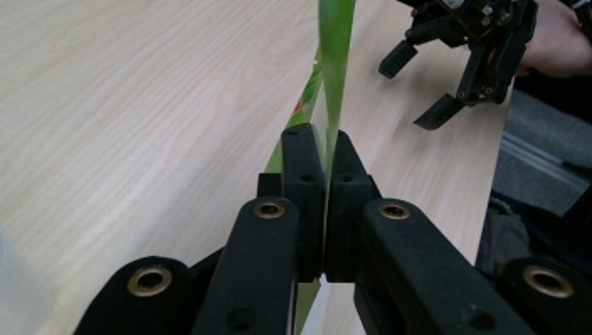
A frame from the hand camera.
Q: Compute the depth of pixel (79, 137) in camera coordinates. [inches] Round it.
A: Maybe 12 in.
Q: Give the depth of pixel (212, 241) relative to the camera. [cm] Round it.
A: Pixel (212, 241) sits about 27 cm away.
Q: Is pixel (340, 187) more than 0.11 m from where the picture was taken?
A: No
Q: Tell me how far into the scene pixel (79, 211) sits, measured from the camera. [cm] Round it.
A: Estimated at 27 cm.
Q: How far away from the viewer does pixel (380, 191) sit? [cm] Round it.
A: It's roughly 33 cm from the lens.
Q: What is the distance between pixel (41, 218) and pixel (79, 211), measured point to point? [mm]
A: I get 26 mm.
